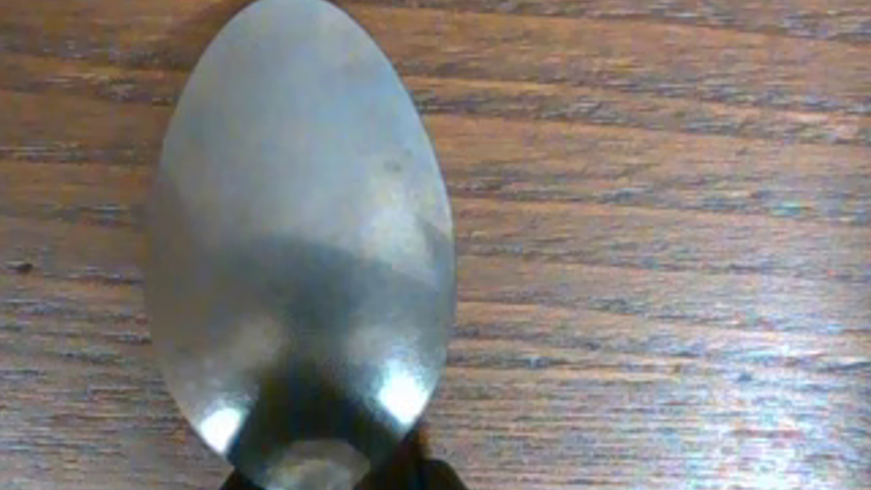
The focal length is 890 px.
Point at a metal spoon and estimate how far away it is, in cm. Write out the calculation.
Pixel: (303, 273)
Endpoints: (153, 338), (445, 338)
Apparent span = 445 - 153 = 292 px
Physical span: about 2.9 cm
Distance = focal length * physical span / apparent span = 890 * 2.9 / 292 = 8.8 cm
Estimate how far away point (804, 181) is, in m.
0.088
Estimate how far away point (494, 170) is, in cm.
8.8
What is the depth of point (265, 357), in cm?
8.6
